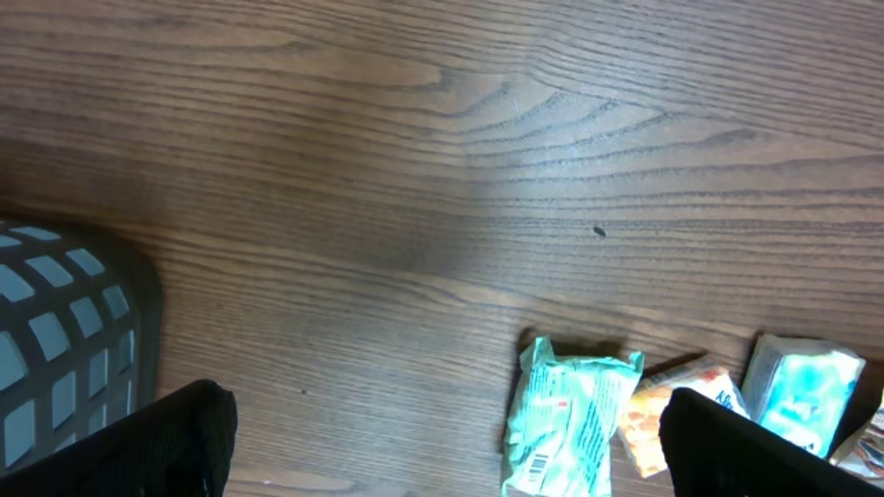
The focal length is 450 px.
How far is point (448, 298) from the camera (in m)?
0.286
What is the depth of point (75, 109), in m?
0.260
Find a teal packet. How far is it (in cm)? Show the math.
Pixel: (575, 388)
Endpoints: (509, 414), (614, 431)
Span in the image = √((614 - 509)² + (431 - 414)²) = 106 px
Actual span ≈ 6.5 cm
Distance = focal length · actual span / span in the image = 450 · 6.5 / 106 = 27.6 cm
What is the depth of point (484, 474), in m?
0.316
